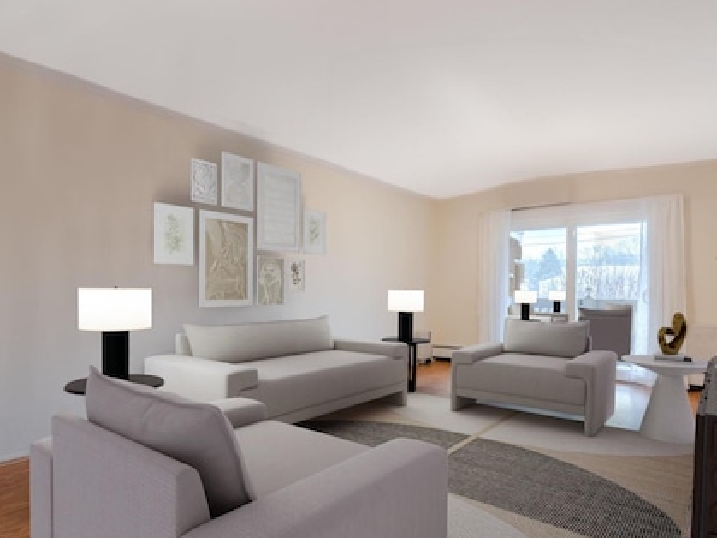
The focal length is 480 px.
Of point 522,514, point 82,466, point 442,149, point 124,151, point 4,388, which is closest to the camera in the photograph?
point 82,466

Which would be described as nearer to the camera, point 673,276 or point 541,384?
point 541,384

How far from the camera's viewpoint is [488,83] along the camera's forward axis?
3.76 meters

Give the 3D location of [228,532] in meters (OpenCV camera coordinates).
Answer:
(-0.27, 0.54, 0.93)

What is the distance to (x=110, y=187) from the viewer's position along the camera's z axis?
128 inches

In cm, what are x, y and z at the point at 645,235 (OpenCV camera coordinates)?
(321, -35, 577)

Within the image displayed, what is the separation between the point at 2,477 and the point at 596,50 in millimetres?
4327

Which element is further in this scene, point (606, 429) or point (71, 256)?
point (606, 429)

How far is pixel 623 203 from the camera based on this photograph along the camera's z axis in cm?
590

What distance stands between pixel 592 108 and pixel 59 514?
4.52m

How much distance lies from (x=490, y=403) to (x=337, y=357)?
4.62 feet

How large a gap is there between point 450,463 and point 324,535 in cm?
196

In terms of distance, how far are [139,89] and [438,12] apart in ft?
6.61

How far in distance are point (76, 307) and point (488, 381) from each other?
3119 millimetres

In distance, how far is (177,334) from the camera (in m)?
3.64

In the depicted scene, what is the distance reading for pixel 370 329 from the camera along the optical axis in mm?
5822

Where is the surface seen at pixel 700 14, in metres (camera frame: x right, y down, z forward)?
(1.83, -1.36, 2.89)

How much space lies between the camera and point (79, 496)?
1.23 m

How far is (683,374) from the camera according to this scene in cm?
344

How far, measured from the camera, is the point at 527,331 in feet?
14.5

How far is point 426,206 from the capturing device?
23.1ft

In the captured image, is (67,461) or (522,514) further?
(522,514)

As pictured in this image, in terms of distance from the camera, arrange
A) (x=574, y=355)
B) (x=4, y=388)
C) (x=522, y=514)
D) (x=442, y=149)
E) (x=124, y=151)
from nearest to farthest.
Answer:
(x=522, y=514) < (x=4, y=388) < (x=124, y=151) < (x=574, y=355) < (x=442, y=149)
